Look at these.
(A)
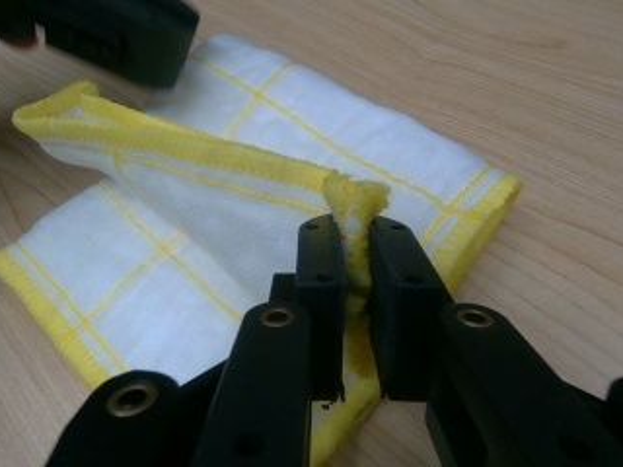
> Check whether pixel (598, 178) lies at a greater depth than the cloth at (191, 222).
Yes.
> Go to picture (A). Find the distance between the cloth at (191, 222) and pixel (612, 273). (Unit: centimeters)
Around 13.6cm.
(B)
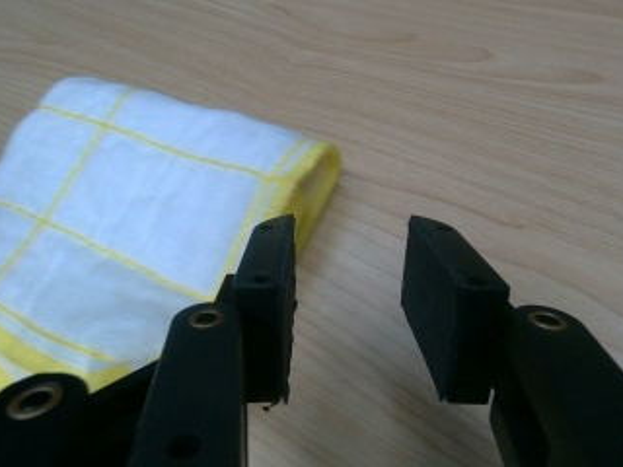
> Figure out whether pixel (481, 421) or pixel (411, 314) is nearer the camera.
Pixel (411, 314).
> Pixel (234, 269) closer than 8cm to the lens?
No.
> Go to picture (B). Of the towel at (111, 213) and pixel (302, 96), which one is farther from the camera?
Pixel (302, 96).
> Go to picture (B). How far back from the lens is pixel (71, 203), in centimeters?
Around 16.3cm.
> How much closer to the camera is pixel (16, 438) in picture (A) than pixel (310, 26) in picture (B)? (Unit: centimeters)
12.2cm.
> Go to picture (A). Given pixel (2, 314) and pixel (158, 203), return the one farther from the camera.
Pixel (2, 314).
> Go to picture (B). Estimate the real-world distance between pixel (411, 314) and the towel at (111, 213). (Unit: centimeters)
Around 11.7cm.
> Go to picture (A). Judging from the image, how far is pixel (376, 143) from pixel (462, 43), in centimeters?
Around 12.8cm.
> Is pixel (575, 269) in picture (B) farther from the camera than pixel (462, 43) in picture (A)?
No.
